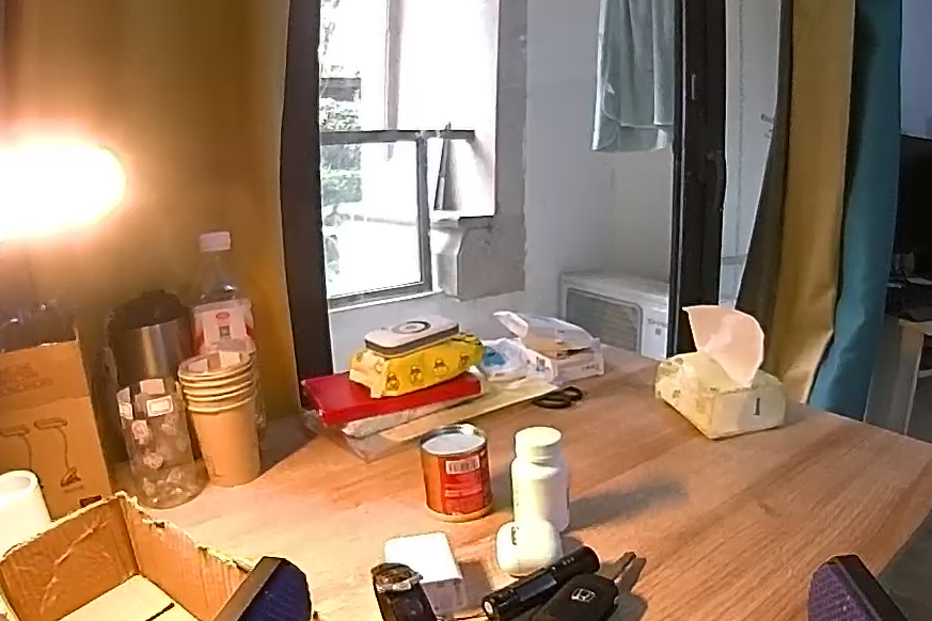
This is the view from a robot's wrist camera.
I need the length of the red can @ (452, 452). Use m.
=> close to 0.076 meters
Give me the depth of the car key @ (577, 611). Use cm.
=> That's 38.0 centimeters.
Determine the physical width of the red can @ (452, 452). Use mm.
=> That'd be about 51 millimeters.
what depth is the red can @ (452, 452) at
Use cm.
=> Looks like 49.9 centimeters.
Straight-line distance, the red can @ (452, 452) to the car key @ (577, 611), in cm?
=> I'd say 17.2 centimeters.
